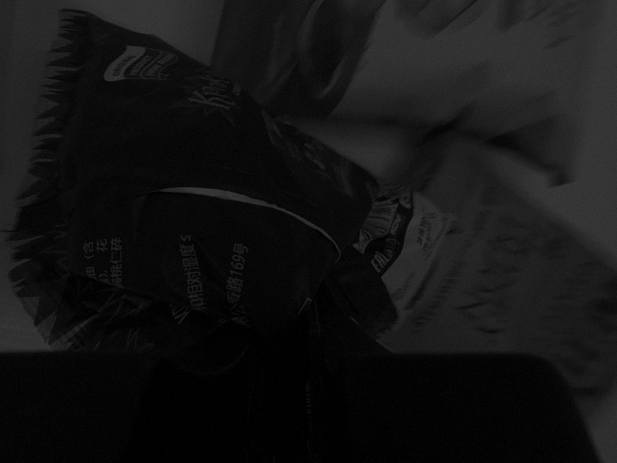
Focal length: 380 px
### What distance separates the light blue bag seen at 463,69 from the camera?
~205 millimeters

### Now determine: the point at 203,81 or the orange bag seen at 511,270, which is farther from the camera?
The orange bag seen at 511,270

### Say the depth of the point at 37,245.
~118 millimeters

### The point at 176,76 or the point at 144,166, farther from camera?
The point at 176,76

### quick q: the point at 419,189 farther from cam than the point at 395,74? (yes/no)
Yes

